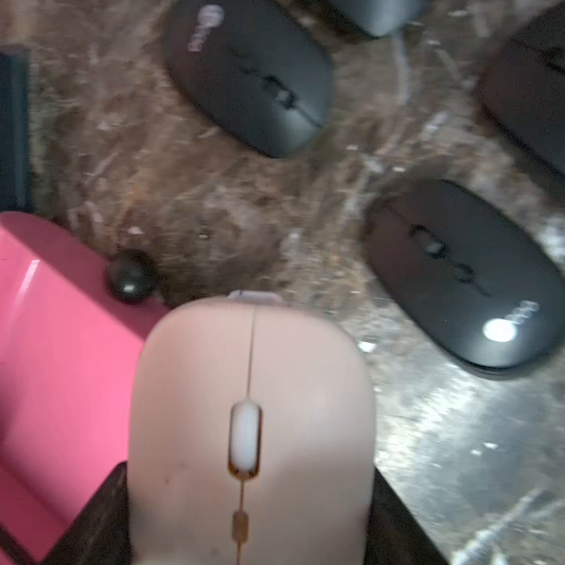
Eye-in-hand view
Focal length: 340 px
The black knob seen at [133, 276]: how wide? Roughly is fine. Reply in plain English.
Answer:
I'd put it at 1 inch.
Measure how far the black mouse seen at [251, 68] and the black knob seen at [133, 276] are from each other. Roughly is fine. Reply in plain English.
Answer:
5 inches or so.
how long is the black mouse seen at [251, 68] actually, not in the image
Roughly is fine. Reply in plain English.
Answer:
Maybe 4 inches.
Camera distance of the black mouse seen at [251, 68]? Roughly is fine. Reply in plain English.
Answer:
Around 6 inches.
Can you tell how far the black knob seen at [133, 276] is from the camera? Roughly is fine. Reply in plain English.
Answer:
I'd estimate 8 inches.
